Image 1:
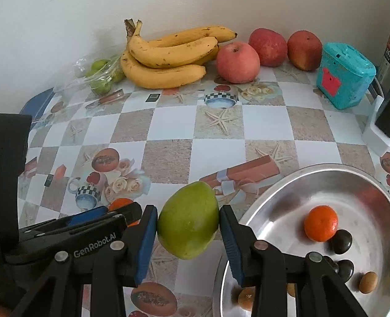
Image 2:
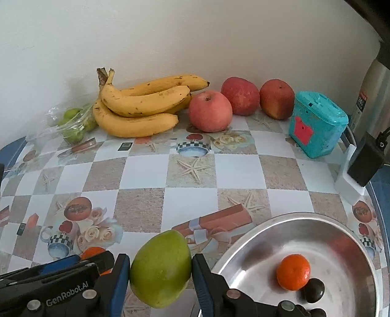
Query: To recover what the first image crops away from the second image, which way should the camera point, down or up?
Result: Up.
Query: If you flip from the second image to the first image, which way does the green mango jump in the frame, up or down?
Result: Up.
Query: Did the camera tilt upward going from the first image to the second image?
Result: Yes.
